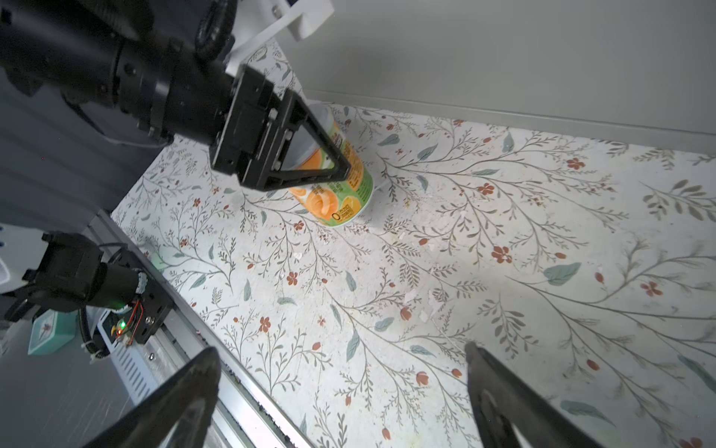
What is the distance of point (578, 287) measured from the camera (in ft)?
0.750

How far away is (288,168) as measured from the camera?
20.0 centimetres

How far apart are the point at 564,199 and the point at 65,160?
87.5 centimetres

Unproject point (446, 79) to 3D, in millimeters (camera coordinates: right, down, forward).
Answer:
(124, -159, 308)

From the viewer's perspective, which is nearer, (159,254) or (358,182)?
(358,182)

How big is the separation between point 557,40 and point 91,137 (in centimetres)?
81.9

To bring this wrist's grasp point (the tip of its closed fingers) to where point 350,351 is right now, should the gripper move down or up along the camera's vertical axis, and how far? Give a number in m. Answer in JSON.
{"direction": "down", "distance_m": 0.087}

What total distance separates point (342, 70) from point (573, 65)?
0.908 ft

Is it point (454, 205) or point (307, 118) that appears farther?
point (454, 205)

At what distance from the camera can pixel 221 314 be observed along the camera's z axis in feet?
1.168

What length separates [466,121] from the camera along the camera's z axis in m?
0.344

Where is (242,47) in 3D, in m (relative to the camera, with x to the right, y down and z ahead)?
(-0.069, -0.107, 0.170)

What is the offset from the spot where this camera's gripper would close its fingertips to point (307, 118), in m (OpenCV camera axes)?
(-0.025, -0.114, 0.078)

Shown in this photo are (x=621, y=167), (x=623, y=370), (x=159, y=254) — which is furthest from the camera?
(x=159, y=254)

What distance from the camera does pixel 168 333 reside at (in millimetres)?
384

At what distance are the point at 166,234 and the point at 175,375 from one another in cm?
49.4

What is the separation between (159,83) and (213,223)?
327mm

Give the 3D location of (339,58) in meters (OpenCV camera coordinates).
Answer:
(-0.008, -0.218, 0.367)

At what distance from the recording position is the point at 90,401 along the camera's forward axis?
37.4 cm

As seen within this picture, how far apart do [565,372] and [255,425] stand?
307mm

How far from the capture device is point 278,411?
276mm

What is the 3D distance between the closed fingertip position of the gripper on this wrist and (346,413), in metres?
0.207

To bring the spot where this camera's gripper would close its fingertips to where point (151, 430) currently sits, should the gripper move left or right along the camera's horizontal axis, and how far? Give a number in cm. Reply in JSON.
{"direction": "left", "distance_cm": 4.6}

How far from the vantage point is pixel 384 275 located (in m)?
0.297

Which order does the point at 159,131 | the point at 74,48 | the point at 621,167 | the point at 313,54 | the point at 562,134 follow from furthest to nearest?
the point at 313,54 → the point at 562,134 → the point at 621,167 → the point at 159,131 → the point at 74,48

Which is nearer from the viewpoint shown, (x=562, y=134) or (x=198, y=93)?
(x=198, y=93)

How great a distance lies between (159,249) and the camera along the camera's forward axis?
1.523 ft
